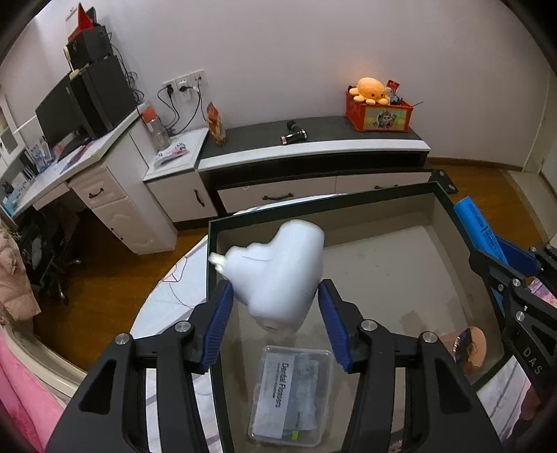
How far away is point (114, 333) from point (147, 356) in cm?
132.1

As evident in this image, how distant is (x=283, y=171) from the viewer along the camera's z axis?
0.973 metres

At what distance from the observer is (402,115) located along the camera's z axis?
2.819ft

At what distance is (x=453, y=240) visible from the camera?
0.192 metres

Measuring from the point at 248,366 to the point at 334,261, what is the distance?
0.468ft

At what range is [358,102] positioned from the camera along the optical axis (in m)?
0.844

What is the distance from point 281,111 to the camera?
1.070m

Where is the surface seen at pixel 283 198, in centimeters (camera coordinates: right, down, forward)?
(5.1, -15.4, 107.7)

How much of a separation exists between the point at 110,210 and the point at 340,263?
1.077 m

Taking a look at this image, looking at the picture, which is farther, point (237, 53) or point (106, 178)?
point (237, 53)

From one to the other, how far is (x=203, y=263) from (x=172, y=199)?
924 millimetres

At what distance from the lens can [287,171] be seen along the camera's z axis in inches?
38.20

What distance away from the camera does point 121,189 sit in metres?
0.755

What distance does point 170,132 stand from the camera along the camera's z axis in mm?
1092

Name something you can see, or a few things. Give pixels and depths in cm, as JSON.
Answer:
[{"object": "tray", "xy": [323, 206], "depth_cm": 22.1}, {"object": "snack bag", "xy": [216, 123], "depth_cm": 93.4}, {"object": "dark flashlight", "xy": [293, 136], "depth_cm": 91.2}, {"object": "orange cap", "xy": [149, 114], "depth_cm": 88.1}, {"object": "floss box", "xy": [292, 397], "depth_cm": 12.8}, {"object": "low cabinet", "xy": [313, 146], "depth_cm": 90.2}]

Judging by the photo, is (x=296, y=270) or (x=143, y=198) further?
(x=143, y=198)

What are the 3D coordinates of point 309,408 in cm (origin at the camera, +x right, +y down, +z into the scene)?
(2.8, 14.0, 12.2)

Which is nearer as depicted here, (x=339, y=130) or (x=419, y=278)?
(x=419, y=278)
